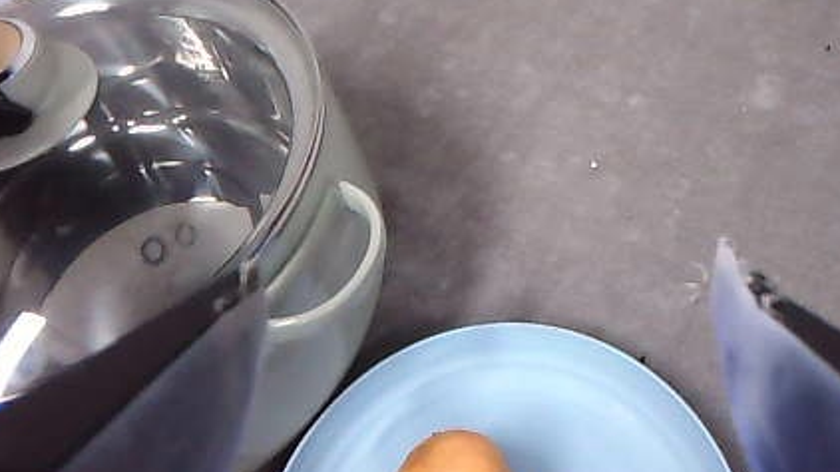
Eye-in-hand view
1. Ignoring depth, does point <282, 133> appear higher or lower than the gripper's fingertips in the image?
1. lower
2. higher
2. higher
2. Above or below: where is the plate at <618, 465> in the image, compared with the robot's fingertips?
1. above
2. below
2. below
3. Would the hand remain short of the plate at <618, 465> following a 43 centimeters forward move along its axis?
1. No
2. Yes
1. No
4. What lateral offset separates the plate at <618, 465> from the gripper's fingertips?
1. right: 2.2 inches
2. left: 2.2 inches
1. right: 2.2 inches
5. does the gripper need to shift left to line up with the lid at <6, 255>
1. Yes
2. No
1. Yes
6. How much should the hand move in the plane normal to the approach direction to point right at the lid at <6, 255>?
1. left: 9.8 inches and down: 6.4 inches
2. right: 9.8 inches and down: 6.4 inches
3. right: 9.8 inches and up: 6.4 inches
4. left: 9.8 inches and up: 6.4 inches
1. left: 9.8 inches and down: 6.4 inches
